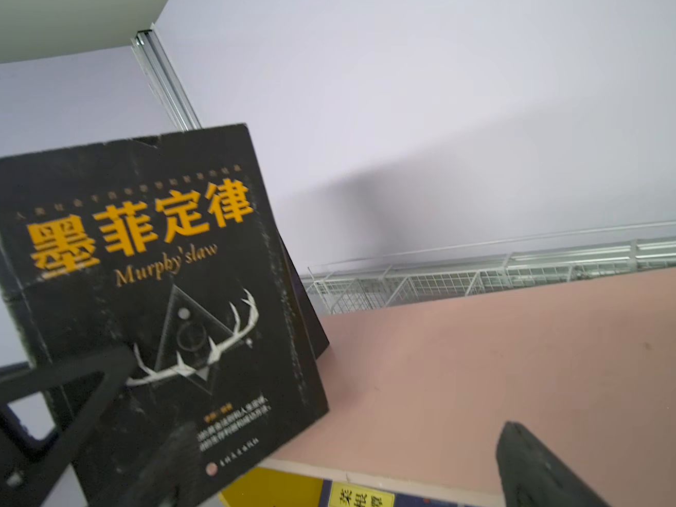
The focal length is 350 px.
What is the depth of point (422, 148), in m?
0.454
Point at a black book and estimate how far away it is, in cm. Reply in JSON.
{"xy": [130, 238], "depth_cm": 20.1}
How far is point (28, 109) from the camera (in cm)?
57.9
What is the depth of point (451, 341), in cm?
31.6
